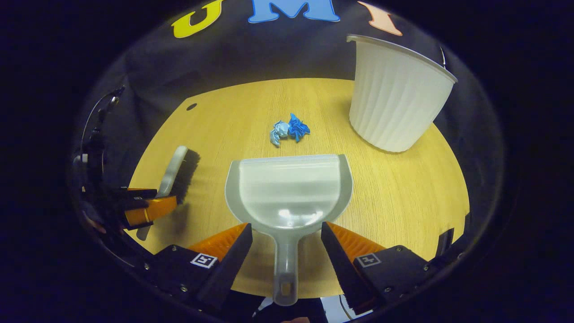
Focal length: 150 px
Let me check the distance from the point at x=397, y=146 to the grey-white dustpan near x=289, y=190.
0.228 m
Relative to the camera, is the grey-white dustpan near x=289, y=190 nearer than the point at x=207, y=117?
yes
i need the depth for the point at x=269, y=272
0.168 m
